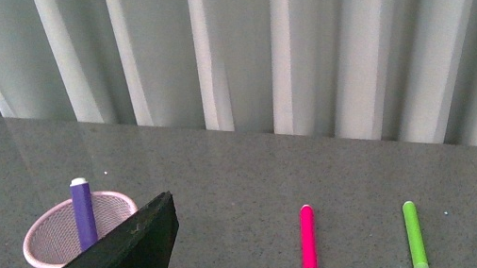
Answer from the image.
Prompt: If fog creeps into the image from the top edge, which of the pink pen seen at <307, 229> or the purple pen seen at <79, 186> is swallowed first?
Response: the purple pen

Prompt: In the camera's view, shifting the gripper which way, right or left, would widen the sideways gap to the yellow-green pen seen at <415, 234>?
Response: left

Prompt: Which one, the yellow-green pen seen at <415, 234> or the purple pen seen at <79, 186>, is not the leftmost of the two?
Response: the yellow-green pen

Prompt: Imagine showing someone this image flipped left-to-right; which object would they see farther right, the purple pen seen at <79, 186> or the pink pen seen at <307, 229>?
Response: the purple pen

